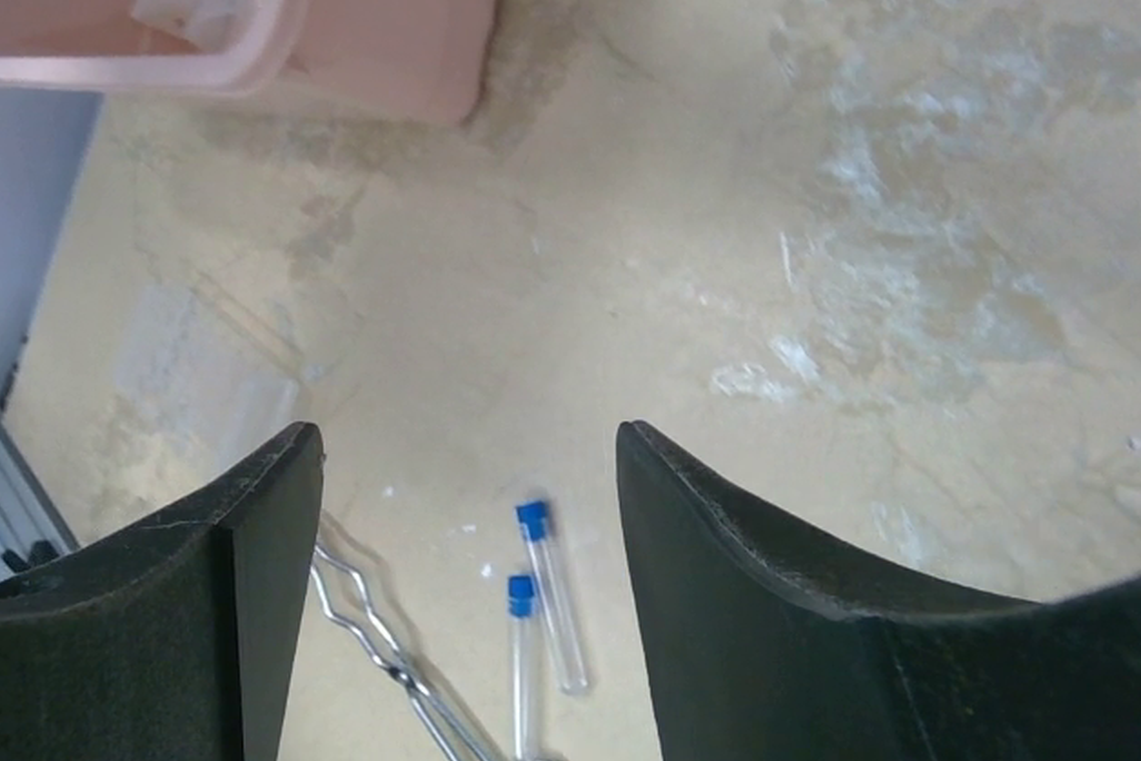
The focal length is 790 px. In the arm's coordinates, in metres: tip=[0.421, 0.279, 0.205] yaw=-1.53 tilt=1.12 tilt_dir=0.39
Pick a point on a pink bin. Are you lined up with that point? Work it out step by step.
Pink bin: at (373, 22)
Going straight down, the gripper lands at: (764, 437)
Gap right in the image ≈ -0.114 m
Gap up in the image ≈ 0.162 m
Image right, in the arm's axes = (cos(yaw), sin(yaw)) = (cos(-1.53), sin(-1.53)) = (0.041, -0.999)
Image up, in the arm's axes = (-sin(yaw), cos(yaw)) = (0.999, 0.041)
Move = gap right · image right + gap up · image up = -0.114 · (0.041, -0.999) + 0.162 · (0.999, 0.041) = (0.157, 0.121) m
New position = tip + move = (0.421, 0.279) + (0.157, 0.121) = (0.578, 0.400) m
Length of the move = √(0.157² + 0.121²) = 0.198 m
Lined up (within 0.02 m)? 0.198 ≥ 0.02, so no
